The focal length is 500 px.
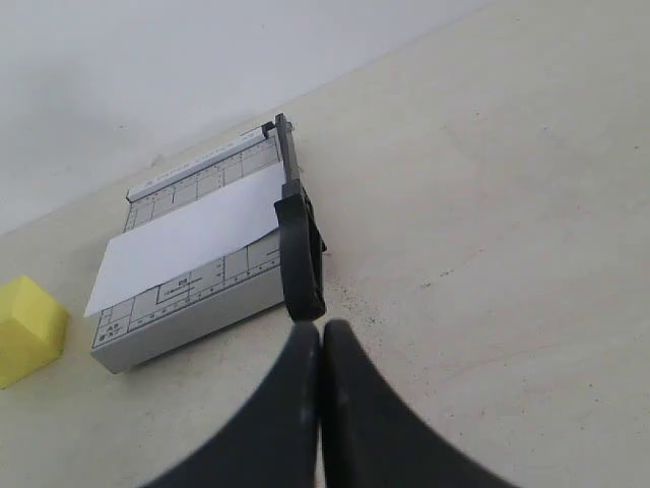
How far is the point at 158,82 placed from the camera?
2.048 ft

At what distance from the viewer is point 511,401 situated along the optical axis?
0.848 feet

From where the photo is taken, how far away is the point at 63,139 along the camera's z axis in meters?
0.653

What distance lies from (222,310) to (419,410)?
0.162 m

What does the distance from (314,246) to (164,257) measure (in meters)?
0.185

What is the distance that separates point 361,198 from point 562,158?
160mm

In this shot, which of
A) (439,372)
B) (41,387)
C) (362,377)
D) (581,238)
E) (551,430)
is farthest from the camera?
(41,387)

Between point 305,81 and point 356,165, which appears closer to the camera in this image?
point 356,165

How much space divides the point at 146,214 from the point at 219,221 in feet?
0.361

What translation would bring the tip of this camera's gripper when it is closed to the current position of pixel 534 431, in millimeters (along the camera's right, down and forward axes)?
(102, 68, 123)

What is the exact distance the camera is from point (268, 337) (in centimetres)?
36.2

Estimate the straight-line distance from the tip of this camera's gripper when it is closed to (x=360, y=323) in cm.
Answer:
22.0

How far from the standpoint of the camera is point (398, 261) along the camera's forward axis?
36.3 centimetres

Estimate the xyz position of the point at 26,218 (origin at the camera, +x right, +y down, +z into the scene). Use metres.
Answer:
(-0.422, -0.007, 0.719)

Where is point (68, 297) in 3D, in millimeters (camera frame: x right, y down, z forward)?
(-263, 77, 521)

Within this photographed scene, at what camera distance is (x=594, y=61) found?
44.4cm

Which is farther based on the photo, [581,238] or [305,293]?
[581,238]

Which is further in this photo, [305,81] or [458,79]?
[305,81]

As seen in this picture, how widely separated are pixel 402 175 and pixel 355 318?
15.3cm

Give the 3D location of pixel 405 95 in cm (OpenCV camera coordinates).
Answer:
(8.9, -13.8, 54.2)

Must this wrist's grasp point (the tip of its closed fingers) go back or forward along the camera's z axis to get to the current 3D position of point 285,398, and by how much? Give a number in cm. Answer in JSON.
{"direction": "back", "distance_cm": 3.8}

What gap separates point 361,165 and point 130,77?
0.328m

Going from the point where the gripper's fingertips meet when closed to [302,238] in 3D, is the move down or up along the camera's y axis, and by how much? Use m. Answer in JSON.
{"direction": "up", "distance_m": 0.023}

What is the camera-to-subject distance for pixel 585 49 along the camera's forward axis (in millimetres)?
464

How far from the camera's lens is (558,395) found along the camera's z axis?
251 mm

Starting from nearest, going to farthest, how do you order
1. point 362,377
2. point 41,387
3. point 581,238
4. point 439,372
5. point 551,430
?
point 362,377, point 551,430, point 439,372, point 581,238, point 41,387

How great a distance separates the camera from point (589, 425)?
23.5 centimetres
